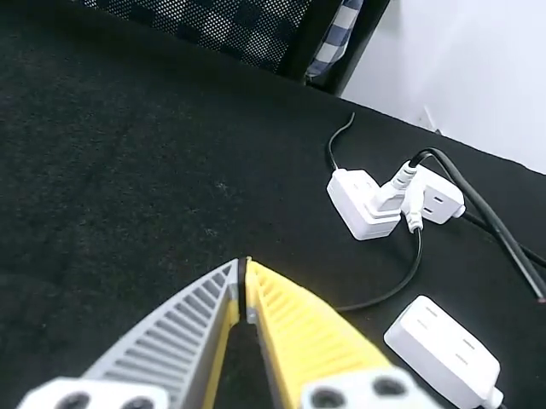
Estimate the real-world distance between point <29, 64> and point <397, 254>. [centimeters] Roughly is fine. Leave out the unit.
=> 28
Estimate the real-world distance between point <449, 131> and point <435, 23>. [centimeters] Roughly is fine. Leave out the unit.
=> 46
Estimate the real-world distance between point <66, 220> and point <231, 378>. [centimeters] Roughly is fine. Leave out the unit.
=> 11
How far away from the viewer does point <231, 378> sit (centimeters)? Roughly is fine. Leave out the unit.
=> 16
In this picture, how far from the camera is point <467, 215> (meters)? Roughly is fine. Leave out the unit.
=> 0.31
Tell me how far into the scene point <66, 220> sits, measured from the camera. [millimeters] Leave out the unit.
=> 189
